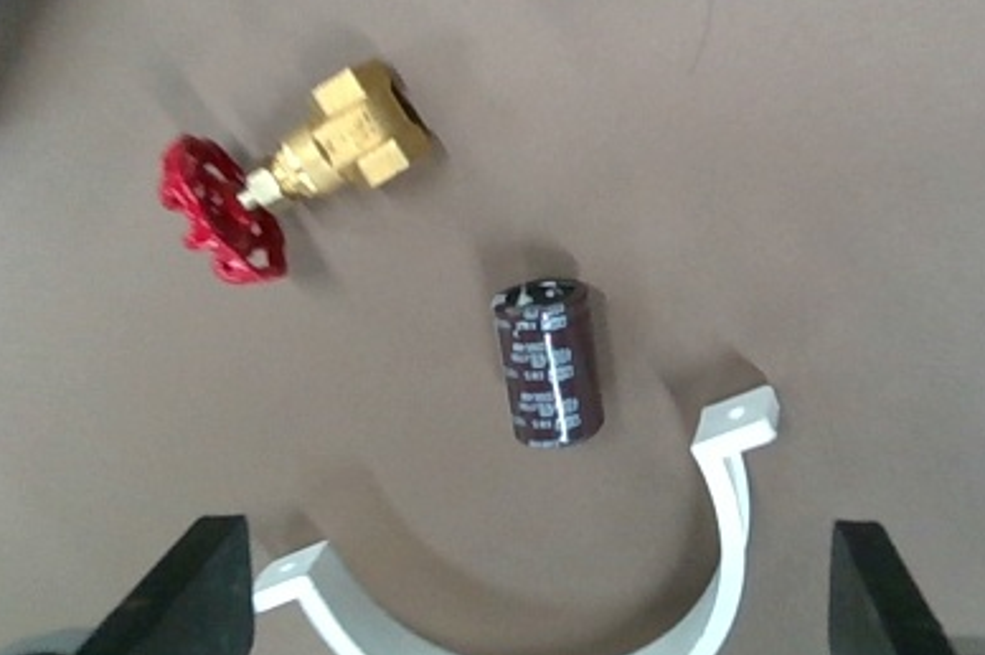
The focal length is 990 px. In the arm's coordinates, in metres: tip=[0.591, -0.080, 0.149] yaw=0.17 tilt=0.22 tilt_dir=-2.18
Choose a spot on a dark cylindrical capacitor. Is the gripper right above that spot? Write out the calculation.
Dark cylindrical capacitor: at (547, 318)
Where the gripper would land: (647, 276)
Error right in the picture ≈ -0.027 m
Error up in the picture ≈ -0.006 m
Picture right, in the arm's axes = (cos(yaw), sin(yaw)) = (cos(0.17), sin(0.17)) = (0.986, 0.169)
Picture up, in the arm's axes = (-sin(yaw), cos(yaw)) = (-0.169, 0.986)
Move = error right × picture right + error up × picture up = -0.027 × (0.986, 0.169) + (-0.006) × (-0.169, 0.986) = (-0.026, -0.010) m
Target = tip + move = (0.591, -0.080) + (-0.026, -0.010) = (0.565, -0.090) m
Length of the move = √((-0.026)² + (-0.010)²) = 0.028 m
Lined up (within 0.02 m)? 0.028 ≥ 0.02, so no
